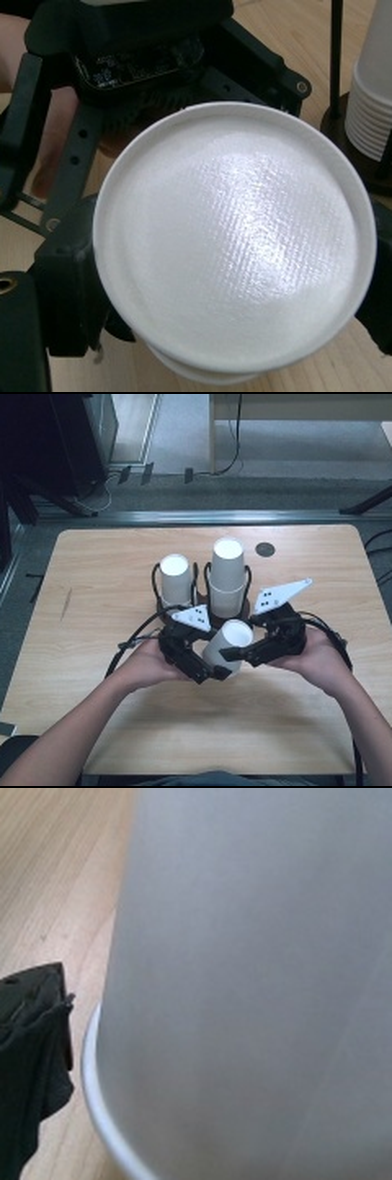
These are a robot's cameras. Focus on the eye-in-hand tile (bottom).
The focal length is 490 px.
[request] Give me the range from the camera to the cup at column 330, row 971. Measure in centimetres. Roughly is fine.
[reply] Close to 5 cm.
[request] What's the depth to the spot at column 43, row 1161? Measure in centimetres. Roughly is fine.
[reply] Close to 15 cm.
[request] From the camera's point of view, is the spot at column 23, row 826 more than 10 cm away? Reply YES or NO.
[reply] YES
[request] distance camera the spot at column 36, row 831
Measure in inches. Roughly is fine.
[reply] Looks like 8 in.
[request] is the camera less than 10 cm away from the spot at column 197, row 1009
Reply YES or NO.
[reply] YES
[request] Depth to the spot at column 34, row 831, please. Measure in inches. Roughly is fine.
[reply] Roughly 8 in.
